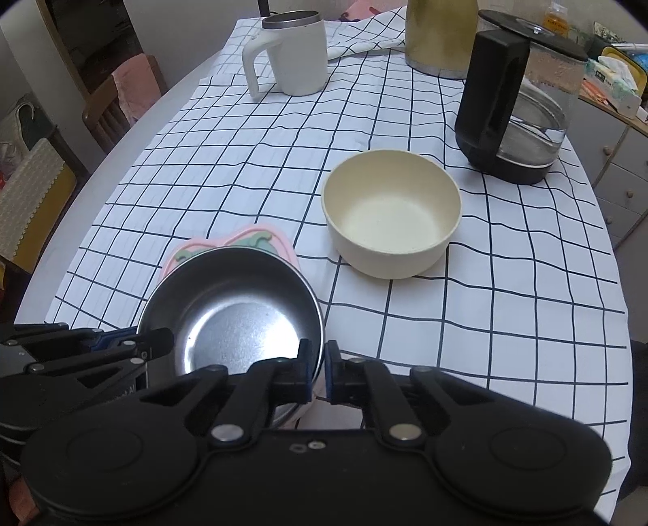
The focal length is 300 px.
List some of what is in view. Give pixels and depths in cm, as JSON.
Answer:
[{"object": "cream bowl", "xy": [391, 218], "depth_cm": 27.3}]

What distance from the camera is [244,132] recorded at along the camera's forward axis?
37.3 cm

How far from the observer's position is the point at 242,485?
4.2 cm

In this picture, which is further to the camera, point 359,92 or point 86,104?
point 86,104

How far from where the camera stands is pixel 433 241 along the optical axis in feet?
0.837

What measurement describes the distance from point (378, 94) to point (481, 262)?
0.305 meters

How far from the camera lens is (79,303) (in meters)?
0.272

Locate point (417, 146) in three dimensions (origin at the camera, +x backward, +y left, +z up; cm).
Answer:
(-31.8, -11.7, 15.2)

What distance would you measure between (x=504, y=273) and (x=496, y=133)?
0.457 ft

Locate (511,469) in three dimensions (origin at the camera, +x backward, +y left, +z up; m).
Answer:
(-0.039, -0.036, -0.036)

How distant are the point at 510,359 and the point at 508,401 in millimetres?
176

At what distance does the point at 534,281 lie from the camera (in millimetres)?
226

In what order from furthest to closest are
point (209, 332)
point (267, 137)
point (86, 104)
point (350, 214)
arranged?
point (86, 104), point (267, 137), point (350, 214), point (209, 332)

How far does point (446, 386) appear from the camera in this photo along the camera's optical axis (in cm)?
8.0

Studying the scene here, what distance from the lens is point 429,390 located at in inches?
2.98

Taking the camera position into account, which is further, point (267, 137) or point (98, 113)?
point (98, 113)

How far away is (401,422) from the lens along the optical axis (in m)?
0.060

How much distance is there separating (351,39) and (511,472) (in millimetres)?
699
